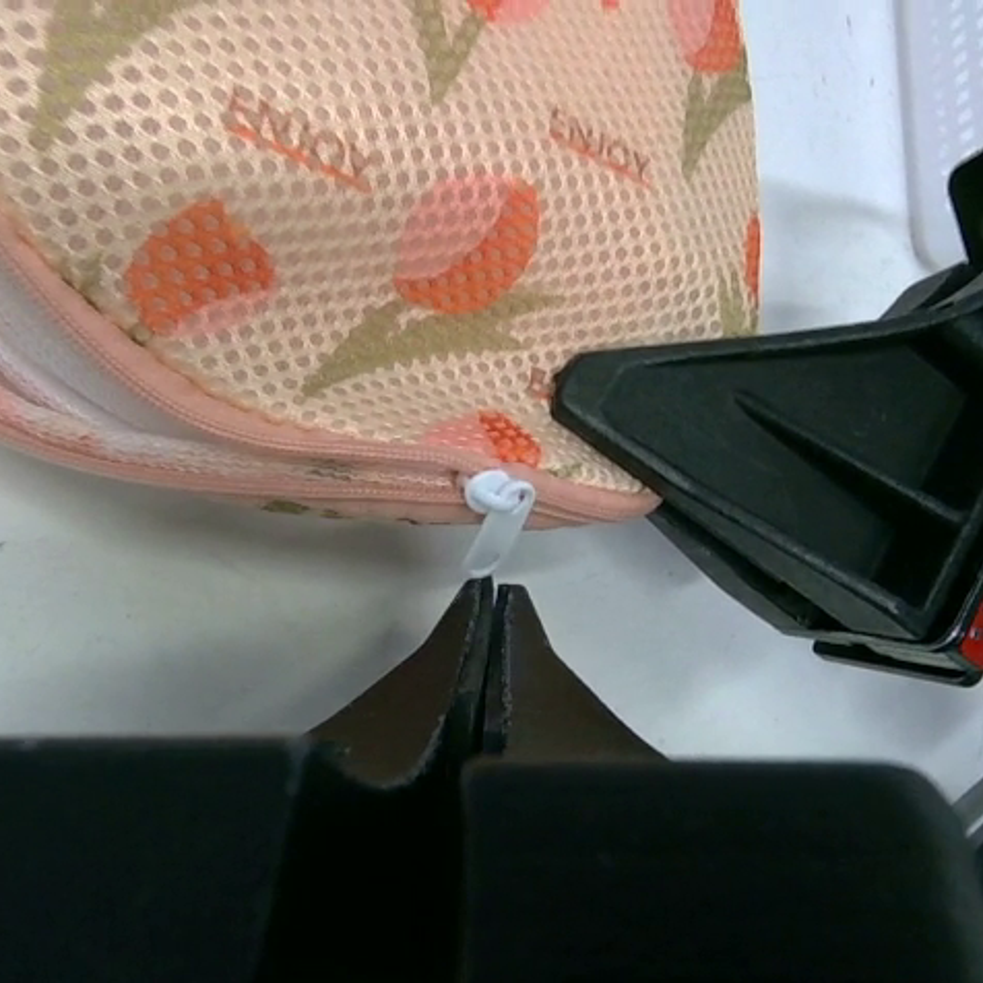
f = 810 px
In camera coordinates, the bag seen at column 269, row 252 has a depth of 123 millimetres.
Relative to the end effector, the bag falls on the left.
